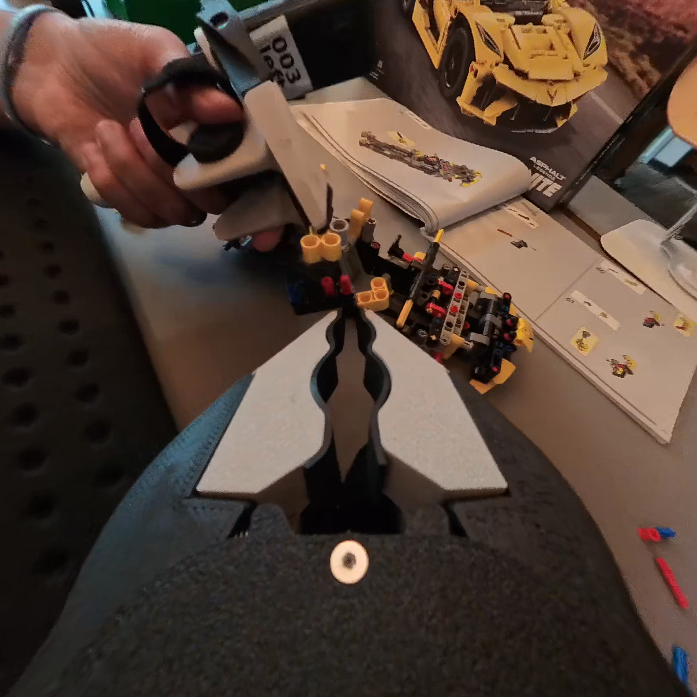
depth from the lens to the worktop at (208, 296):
22.3 cm
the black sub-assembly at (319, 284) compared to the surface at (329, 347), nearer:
the surface at (329, 347)
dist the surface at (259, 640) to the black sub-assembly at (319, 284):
11.9 cm
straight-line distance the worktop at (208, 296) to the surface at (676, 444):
37.5 cm
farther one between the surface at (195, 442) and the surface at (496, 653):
the surface at (195, 442)
